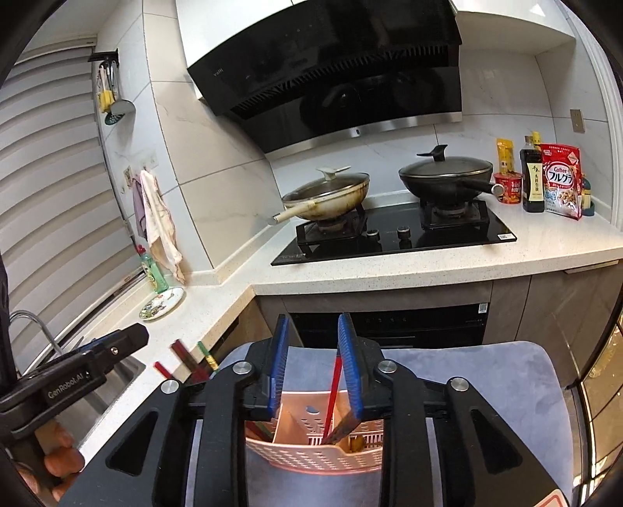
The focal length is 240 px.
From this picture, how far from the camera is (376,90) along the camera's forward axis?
0.70 meters

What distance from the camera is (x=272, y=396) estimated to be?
0.07 meters

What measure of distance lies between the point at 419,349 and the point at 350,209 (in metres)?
0.51

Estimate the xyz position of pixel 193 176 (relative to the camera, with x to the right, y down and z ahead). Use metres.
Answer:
(-0.399, -0.284, 0.702)

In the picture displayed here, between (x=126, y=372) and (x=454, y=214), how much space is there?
3.568ft

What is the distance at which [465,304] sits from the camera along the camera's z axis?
21.03 inches

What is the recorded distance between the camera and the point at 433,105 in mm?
694

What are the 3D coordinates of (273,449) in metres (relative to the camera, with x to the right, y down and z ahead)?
(-0.043, 0.208, 0.205)

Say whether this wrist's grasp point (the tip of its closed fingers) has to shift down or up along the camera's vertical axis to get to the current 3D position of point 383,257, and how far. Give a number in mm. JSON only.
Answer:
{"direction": "up", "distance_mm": 49}

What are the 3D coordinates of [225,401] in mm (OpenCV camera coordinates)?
(-27, 43, 62)

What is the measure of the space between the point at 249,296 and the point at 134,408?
465mm

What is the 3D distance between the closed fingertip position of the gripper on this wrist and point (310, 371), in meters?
0.35

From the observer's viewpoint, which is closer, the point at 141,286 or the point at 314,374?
the point at 314,374

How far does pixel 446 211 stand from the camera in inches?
27.46

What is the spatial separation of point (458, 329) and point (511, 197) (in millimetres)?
565

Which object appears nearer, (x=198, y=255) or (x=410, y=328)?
(x=410, y=328)

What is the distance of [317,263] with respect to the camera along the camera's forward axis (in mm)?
723

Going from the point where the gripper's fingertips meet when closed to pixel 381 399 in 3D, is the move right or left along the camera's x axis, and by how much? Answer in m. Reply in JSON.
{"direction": "right", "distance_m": 0.021}

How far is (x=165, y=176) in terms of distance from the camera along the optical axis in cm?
64.4

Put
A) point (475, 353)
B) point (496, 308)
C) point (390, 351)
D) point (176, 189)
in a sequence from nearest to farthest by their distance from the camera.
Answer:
point (475, 353) < point (390, 351) < point (496, 308) < point (176, 189)

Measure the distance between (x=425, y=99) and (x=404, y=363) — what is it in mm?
881

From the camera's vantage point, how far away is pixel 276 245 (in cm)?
97.0

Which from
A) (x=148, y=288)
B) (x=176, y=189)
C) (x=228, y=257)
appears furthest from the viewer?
(x=148, y=288)

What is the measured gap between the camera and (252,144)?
1004 millimetres

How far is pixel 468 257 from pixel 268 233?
818 mm

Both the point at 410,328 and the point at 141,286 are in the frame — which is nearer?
the point at 410,328

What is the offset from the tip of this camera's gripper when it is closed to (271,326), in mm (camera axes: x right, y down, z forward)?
(-144, 184, 675)
